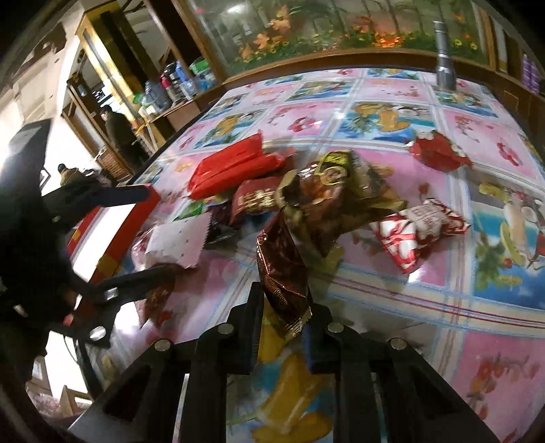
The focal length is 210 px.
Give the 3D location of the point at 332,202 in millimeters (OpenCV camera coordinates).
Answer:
(33, -19, 124)

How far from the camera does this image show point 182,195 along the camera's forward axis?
10.42 inches

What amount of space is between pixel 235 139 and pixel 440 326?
34.8 centimetres

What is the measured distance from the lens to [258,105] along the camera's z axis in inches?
15.45

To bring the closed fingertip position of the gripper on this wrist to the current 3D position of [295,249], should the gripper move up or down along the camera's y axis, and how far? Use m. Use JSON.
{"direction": "up", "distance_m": 0.028}

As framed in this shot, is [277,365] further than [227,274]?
No

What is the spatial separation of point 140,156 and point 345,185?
343.1 centimetres

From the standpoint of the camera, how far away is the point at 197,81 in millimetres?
1170

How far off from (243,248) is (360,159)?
0.115m

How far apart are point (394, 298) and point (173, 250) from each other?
156 mm

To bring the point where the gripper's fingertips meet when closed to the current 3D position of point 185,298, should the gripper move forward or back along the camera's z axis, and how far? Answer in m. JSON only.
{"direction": "forward", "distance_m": 0.030}

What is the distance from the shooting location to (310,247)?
128 millimetres

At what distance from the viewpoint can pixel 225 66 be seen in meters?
1.119

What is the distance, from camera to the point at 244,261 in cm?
16.1

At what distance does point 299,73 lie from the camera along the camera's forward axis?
1.521 feet

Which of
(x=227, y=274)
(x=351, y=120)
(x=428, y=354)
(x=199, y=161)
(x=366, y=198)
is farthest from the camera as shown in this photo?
(x=199, y=161)

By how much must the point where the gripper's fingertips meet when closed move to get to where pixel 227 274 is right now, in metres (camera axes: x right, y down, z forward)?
(-0.041, -0.005, 0.030)

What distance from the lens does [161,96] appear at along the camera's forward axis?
1.349m

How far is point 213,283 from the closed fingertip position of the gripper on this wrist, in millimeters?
60

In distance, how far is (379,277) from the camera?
0.117 m

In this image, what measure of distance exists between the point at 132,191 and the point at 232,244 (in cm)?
11.1

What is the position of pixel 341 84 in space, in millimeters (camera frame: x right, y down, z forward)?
(131, -313, 341)

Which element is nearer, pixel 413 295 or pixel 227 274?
pixel 413 295

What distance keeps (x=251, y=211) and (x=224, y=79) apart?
155.7 cm

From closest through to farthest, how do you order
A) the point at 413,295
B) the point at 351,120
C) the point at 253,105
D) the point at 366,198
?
the point at 413,295
the point at 366,198
the point at 351,120
the point at 253,105

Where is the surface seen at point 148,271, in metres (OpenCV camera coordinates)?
(-0.087, 0.025, 0.119)
